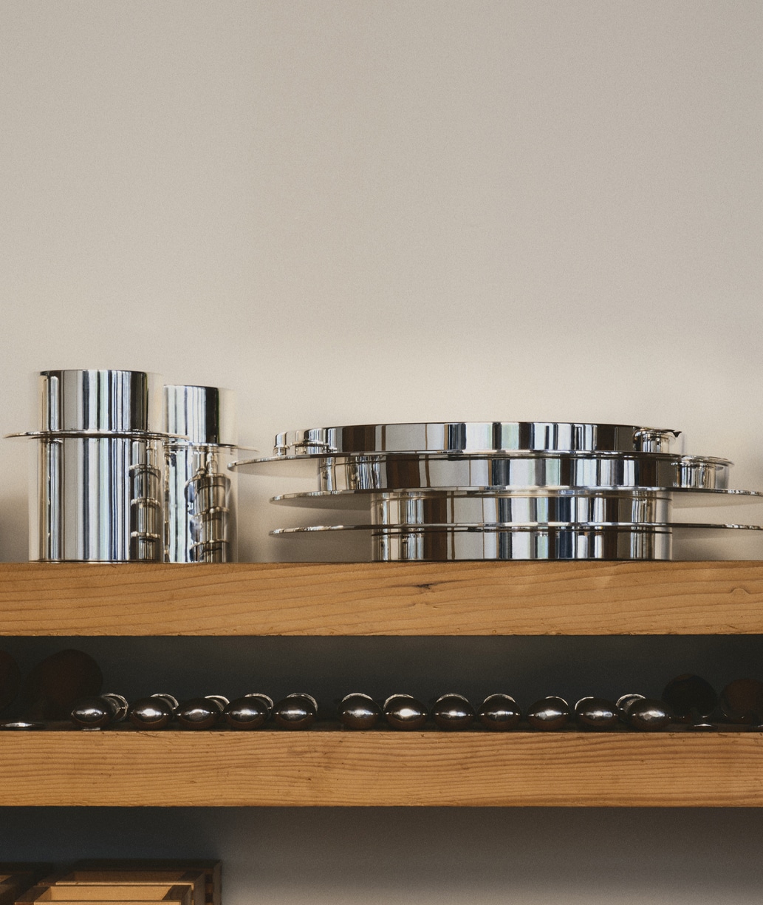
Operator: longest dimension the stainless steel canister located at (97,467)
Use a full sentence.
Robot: At its longest, the stainless steel canister located at (97,467) measures roughly 147 mm.
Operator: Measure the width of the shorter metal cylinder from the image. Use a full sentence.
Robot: The estimated width of the shorter metal cylinder is 60 mm.
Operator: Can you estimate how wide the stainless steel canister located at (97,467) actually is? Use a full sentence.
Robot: The real width of the stainless steel canister located at (97,467) is roughly 99 mm.
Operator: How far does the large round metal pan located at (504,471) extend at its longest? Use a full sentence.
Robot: Lengthwise, the large round metal pan located at (504,471) comes in at around 373 mm.
